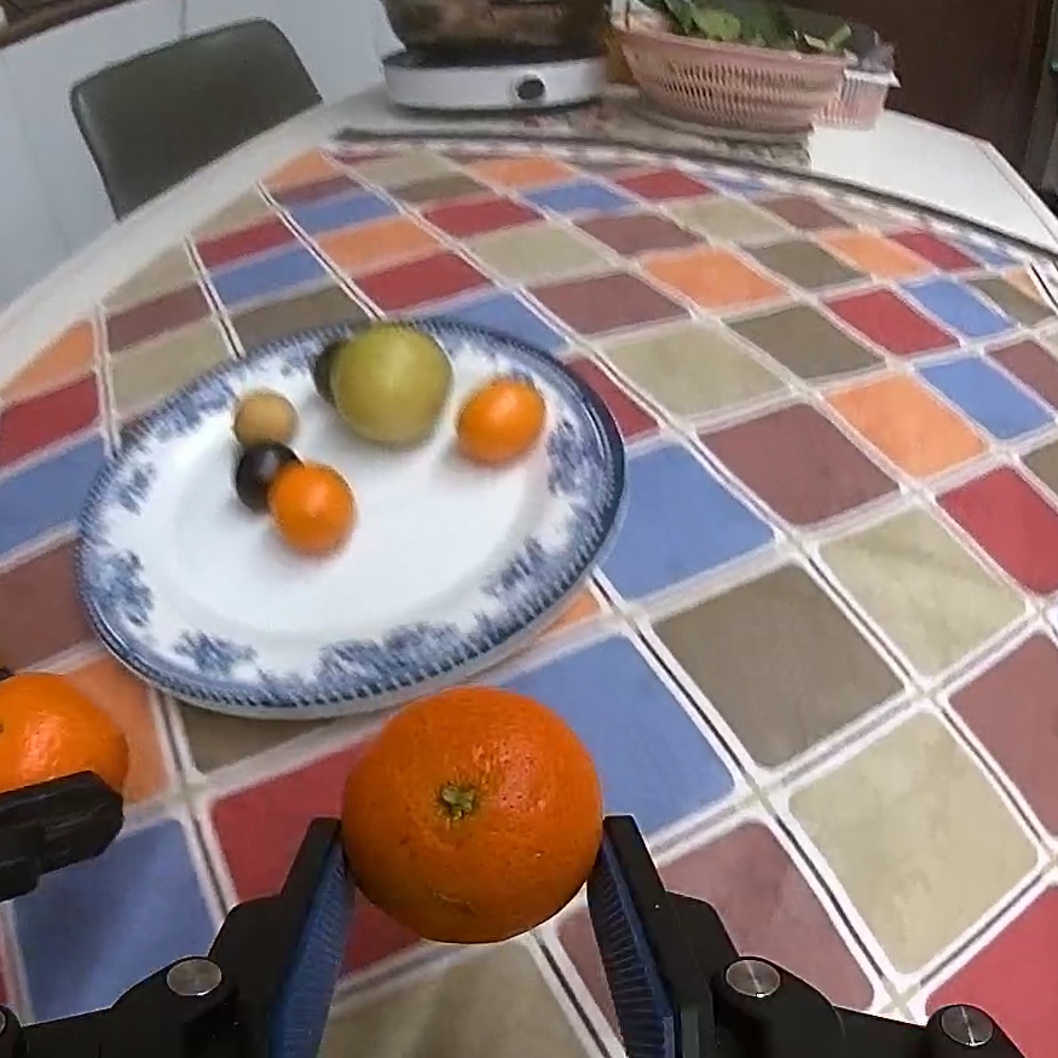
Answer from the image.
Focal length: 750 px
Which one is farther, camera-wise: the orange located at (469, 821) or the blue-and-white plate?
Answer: Looks like the blue-and-white plate.
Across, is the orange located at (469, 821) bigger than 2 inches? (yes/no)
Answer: No.
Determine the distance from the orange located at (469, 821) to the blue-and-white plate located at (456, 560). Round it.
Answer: About 7 inches.
